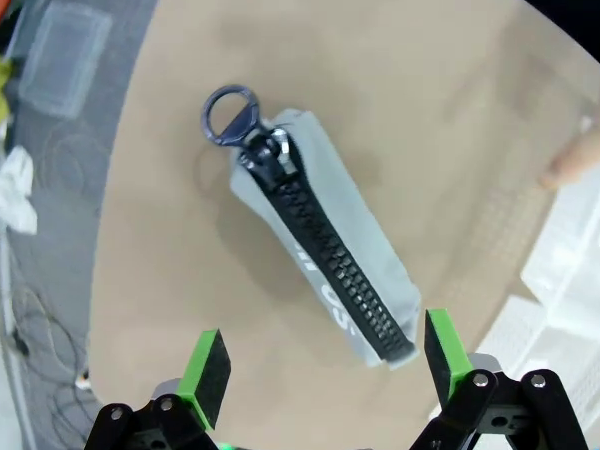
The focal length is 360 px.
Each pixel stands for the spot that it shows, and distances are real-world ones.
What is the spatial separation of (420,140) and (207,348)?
0.249 m

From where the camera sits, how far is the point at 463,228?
1.071 feet

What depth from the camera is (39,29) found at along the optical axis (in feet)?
3.067

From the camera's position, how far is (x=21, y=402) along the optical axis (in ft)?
4.672

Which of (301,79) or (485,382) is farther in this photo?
(301,79)

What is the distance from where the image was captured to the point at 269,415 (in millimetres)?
394

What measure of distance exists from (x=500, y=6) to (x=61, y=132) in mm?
1327

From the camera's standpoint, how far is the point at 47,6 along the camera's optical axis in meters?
0.910

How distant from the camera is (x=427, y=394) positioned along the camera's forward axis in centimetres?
39.8

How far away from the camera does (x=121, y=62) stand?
1.022m

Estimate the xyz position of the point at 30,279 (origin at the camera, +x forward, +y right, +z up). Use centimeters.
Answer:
(123.9, -115.0, -23.3)

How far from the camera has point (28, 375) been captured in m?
1.405

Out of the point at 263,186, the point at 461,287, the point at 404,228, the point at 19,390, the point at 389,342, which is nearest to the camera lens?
the point at 263,186

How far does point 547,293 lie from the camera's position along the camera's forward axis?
0.296 m

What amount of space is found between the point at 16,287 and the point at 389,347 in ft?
5.461

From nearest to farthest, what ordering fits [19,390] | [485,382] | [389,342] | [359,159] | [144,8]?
[485,382], [389,342], [359,159], [144,8], [19,390]

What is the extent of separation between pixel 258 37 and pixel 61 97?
3.798 feet

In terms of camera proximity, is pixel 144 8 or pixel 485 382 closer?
pixel 485 382

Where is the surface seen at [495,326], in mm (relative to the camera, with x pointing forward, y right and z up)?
(361, 222, -115)

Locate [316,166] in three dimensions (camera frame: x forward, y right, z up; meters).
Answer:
(0.299, 0.014, 0.049)

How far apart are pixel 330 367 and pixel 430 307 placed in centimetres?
12.4

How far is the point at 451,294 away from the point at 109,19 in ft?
4.153

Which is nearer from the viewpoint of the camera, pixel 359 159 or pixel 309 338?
pixel 359 159
